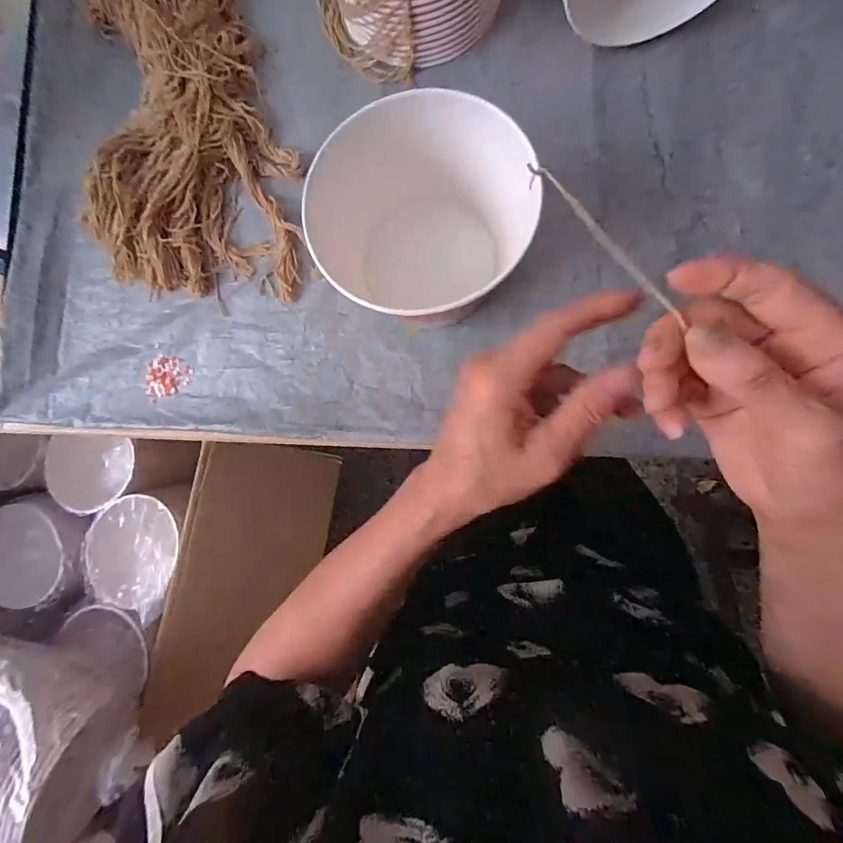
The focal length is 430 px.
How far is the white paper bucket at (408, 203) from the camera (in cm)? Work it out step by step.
Endpoints: (301, 200), (543, 200)
True span ≈ 20.5 cm
Span in pixels = 543 - 301 = 242 px
Depth = focal length · true span / span in pixels = 430 · 20.5 / 242 = 36.4 cm
